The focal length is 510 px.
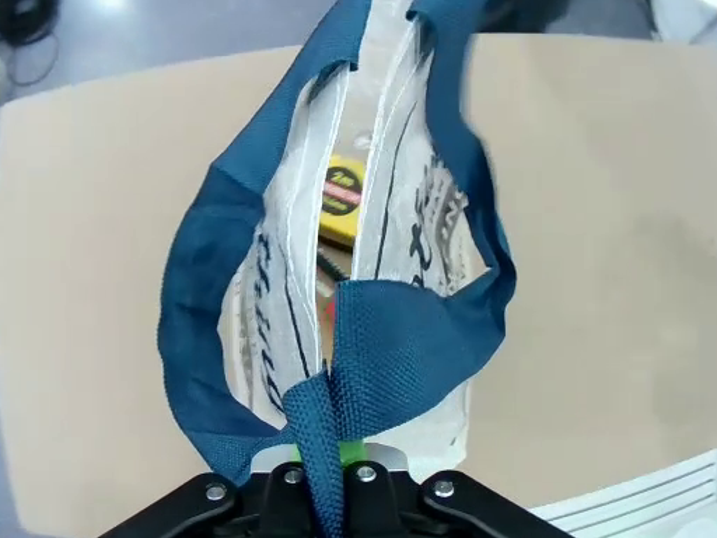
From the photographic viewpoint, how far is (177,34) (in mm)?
1540

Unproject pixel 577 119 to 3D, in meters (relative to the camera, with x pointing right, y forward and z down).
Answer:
(0.283, 0.594, -0.190)

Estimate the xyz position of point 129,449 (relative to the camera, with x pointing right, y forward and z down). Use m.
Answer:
(-0.248, 0.492, 0.198)

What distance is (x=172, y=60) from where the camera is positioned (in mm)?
1523

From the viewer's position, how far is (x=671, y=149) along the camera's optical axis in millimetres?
604

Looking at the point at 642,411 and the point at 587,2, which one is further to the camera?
the point at 587,2

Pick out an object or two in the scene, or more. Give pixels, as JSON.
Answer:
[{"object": "bag", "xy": [305, 286]}, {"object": "yellow package", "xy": [343, 184]}, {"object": "straps", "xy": [336, 398]}]

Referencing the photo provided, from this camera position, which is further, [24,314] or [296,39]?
[296,39]

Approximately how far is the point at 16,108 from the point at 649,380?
0.891 meters

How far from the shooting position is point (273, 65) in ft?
1.838

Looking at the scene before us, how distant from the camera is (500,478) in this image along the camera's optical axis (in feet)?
1.703

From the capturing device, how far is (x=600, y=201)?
57.7 cm

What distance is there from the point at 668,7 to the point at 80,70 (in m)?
2.093

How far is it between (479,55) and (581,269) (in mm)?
292

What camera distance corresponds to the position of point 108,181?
534 millimetres

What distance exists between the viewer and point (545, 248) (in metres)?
0.559

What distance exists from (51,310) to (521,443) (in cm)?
55.5

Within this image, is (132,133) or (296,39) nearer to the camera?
(132,133)
